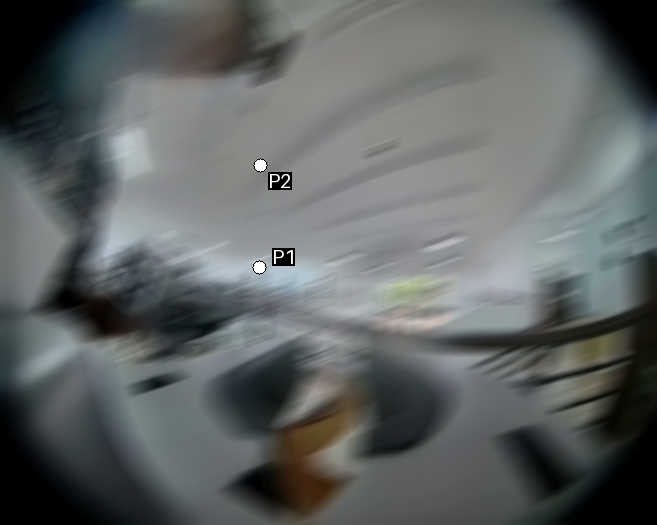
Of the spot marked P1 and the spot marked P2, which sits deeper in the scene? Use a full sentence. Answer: Checking the spot marked P1 against the spot marked P2, the farther from the camera turns out to be the spot marked P1.
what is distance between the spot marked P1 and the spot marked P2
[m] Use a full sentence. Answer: distance from the spot marked P1 to the spot marked P2 is roughly 4.63 m
